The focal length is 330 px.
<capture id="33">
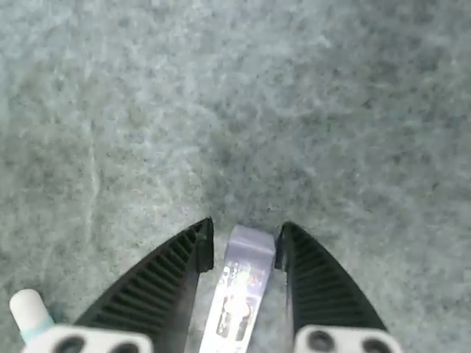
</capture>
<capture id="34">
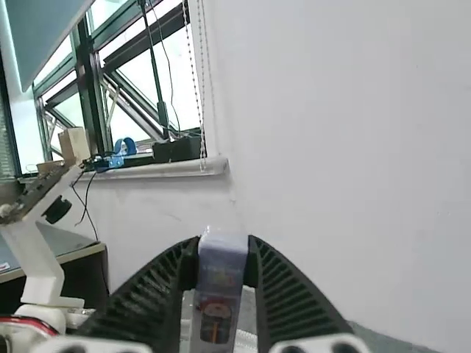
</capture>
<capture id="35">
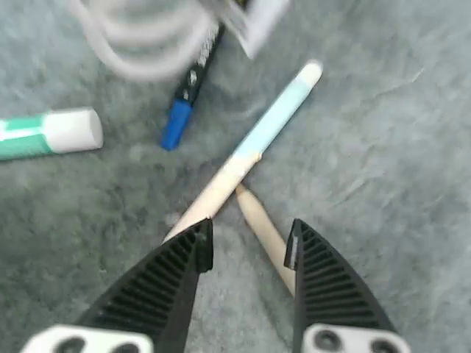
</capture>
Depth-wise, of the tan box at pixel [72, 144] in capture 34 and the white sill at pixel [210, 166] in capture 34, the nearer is the white sill.
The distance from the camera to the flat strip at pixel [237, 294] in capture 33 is 11.8 centimetres.
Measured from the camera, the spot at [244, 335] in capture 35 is 17.6 centimetres away.
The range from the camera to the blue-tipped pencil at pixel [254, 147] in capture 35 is 17.7 centimetres.
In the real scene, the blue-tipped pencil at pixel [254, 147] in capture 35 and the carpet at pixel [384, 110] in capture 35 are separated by 8.1 centimetres, point to point.
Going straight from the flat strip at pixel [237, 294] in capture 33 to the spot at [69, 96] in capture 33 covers 9.6 centimetres.
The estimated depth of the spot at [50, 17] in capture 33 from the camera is 12.2 centimetres.
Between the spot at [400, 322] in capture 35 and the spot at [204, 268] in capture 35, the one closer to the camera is the spot at [204, 268] in capture 35.
